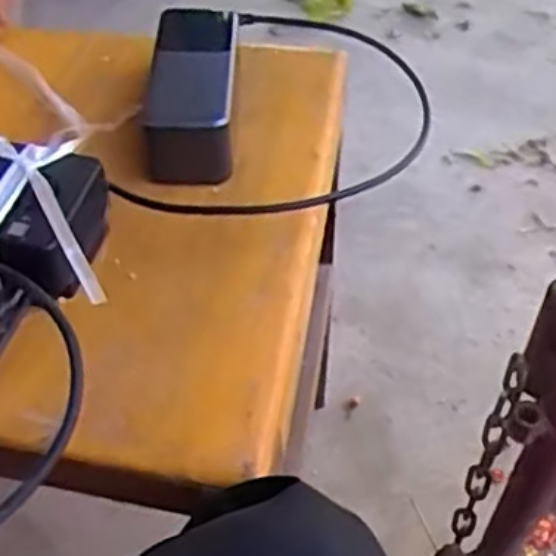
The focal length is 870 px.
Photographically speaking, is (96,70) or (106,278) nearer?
(106,278)

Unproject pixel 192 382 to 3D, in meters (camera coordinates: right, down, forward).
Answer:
(-0.045, 0.055, 0.459)

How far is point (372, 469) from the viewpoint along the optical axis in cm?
87.2

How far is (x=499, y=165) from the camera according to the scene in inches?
48.76

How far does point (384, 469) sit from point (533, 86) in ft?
2.55

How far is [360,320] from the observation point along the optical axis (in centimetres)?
103.0

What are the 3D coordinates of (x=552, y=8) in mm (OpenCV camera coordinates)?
(476, -467, 1502)

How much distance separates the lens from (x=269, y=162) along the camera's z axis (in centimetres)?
58.3

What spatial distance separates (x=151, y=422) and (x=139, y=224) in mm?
146

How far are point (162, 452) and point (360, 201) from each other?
0.78 meters

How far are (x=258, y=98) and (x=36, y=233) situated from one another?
22.4cm

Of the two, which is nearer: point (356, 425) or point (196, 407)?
point (196, 407)

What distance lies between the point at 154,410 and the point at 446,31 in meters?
1.18

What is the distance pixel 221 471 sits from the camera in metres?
0.43

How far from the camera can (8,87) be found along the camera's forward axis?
0.63 metres

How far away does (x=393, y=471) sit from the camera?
2.855ft

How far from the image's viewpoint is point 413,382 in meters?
0.99

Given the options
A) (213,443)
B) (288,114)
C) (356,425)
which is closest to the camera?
(213,443)

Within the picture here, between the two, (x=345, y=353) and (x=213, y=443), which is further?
(x=345, y=353)

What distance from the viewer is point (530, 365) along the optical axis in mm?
320

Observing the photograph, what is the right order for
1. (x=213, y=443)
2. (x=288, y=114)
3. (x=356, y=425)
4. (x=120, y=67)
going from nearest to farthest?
(x=213, y=443) < (x=288, y=114) < (x=120, y=67) < (x=356, y=425)

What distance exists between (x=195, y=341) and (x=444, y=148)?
0.88 meters

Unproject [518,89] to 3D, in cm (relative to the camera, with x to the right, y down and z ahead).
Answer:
(38.4, -30.1, 138.2)
